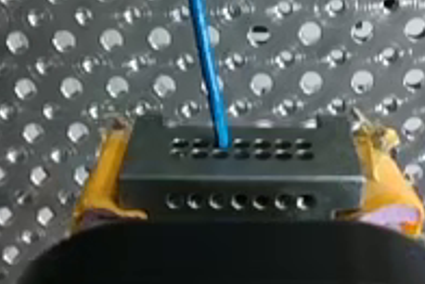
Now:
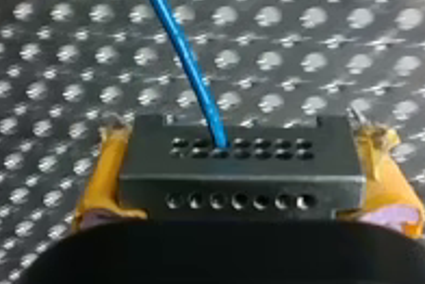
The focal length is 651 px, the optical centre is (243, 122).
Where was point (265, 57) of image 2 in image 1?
[19, 85]
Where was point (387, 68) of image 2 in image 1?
[145, 89]
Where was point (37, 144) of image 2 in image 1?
out of view
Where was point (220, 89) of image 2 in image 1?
out of view
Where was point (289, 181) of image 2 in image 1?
moved
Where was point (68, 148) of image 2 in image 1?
out of view
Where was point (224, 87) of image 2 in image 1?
out of view
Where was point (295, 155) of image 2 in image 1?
on the gripper
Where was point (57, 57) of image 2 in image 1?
out of view
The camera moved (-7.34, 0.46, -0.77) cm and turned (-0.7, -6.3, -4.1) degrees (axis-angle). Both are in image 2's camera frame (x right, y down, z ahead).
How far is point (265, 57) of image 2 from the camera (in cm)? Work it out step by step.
Match in image 1: (19, 85)
Lens distortion: small
With the camera's turn undone = (19, 85) rotated by (0.7, 6.3, 4.1) degrees = (100, 65)
Shift in x = 100 - 265 = -165 px
Pixels from centre = 100 - 243 = -143 px
Depth = (focal length * move right - pixels from centre * move ahead) / shift = (651 * (-7.34) - (-143) * (-0.77)) / (-165) = (-4778.34 - 110.11) / (-165) = -4888.45 / (-165) = 29.6 cm
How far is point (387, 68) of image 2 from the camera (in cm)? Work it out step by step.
Match in image 1: (145, 89)
Lens distortion: small
With the camera's turn undone = (145, 89) rotated by (0.7, 6.3, 4.1) degrees = (220, 77)
Shift in x = 220 - 387 = -167 px
Pixels from centre = 220 - 243 = -23 px
Depth = (focal length * move right - pixels from centre * move ahead) / shift = (651 * (-7.34) - (-23) * (-0.77)) / (-167) = (-4778.34 - 17.71) / (-167) = -4796.05 / (-167) = 28.7 cm
